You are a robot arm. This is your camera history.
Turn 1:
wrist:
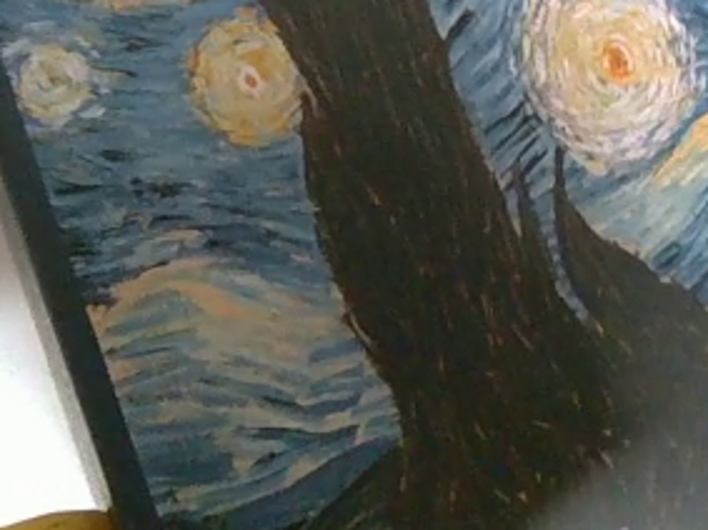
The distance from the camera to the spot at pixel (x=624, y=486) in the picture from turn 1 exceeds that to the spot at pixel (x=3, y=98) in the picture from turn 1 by 2.1 cm.
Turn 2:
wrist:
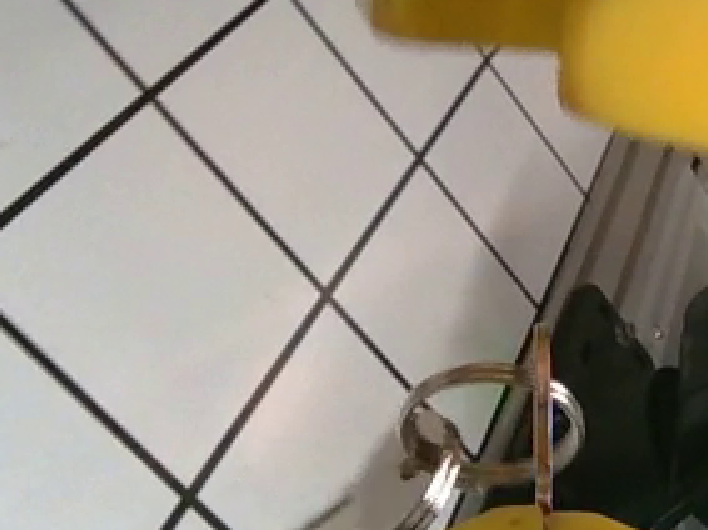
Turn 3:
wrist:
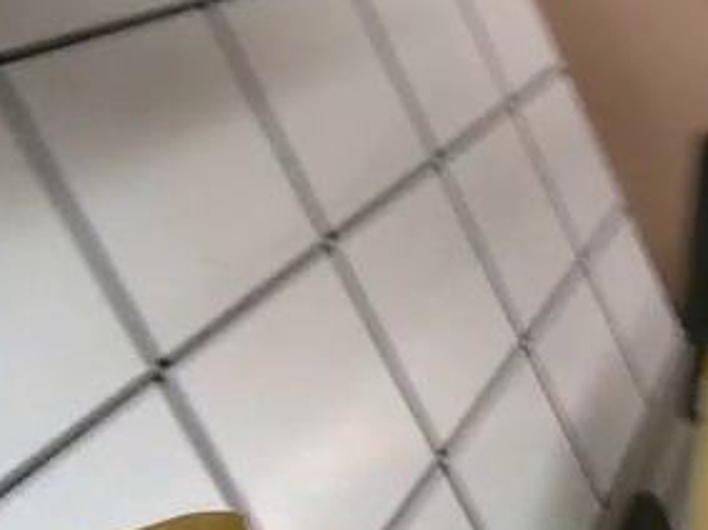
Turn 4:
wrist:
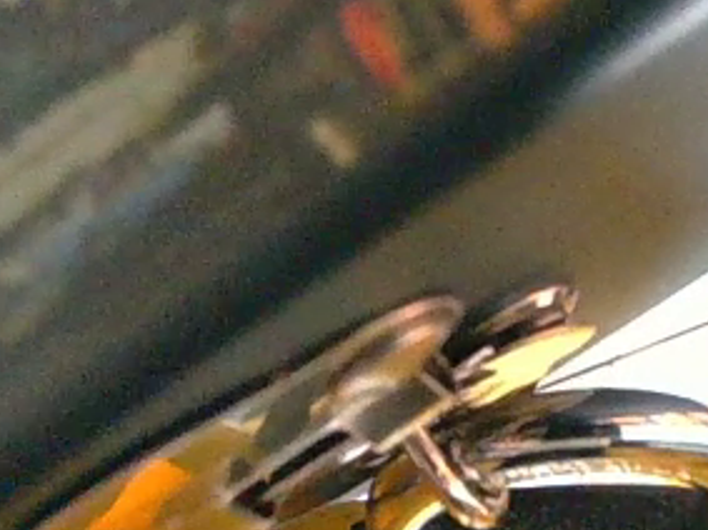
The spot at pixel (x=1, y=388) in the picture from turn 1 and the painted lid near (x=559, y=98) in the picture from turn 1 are 9.8 cm apart.
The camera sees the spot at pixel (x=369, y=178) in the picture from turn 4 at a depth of 4.8 cm.
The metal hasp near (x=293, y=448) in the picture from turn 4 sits 6.4 cm from the camera.
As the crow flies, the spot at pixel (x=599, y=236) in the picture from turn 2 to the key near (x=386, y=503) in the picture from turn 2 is 25.0 cm.
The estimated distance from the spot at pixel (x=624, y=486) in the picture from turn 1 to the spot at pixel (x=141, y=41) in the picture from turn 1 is 6.7 cm.
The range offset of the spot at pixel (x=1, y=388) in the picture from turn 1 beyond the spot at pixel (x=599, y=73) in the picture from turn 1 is 5.3 cm.
